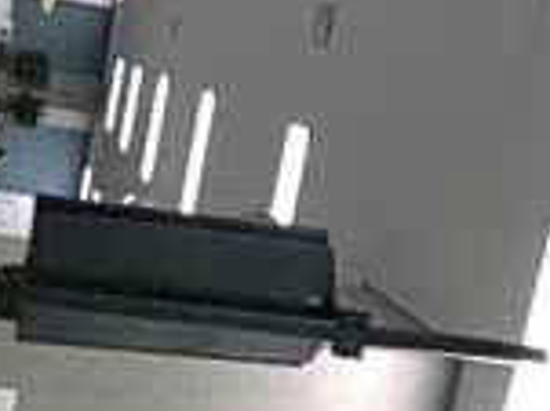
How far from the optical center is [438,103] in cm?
310.6

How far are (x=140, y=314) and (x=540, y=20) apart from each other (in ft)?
5.496

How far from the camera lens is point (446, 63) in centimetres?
310.0

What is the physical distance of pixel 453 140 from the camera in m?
2.987

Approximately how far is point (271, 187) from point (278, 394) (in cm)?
235.1

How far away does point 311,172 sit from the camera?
4.258 m

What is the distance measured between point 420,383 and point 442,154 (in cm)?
85.8

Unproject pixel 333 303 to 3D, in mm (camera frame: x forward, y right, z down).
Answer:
(1826, 122, 217)

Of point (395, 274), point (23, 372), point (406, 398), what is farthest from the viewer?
point (395, 274)

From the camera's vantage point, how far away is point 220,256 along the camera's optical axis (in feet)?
5.799

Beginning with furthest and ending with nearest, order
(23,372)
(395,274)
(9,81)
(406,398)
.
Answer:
(9,81)
(395,274)
(406,398)
(23,372)

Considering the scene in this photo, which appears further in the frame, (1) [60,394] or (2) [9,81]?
(2) [9,81]

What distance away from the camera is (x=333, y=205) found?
3.938m

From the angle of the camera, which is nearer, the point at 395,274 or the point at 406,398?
the point at 406,398

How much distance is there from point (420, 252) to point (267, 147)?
6.550 ft

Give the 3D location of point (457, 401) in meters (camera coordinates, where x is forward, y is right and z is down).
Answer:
(2.749, 0.582, 0.638)

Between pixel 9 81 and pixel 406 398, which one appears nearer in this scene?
pixel 406 398

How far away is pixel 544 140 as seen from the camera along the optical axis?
8.235 feet

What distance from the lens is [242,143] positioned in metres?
5.414

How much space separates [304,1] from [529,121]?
2370 millimetres

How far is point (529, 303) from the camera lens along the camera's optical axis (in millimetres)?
2485

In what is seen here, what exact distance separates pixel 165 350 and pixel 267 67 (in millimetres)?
3551

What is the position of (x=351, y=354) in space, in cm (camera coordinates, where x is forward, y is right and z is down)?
(180.8, 15.9, 32.5)
